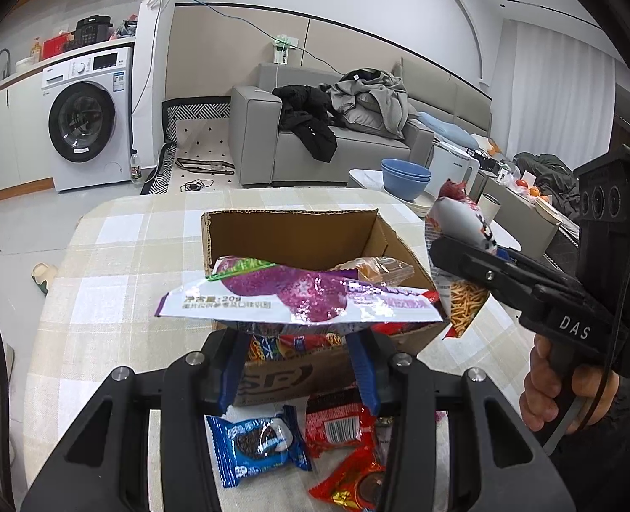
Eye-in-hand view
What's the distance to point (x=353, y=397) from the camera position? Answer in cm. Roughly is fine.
21
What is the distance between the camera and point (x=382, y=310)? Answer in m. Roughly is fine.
0.08
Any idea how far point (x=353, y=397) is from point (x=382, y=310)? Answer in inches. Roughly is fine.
7
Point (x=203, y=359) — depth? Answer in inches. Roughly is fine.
3
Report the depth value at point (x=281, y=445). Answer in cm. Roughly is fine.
19
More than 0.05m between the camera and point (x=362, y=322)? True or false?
True.
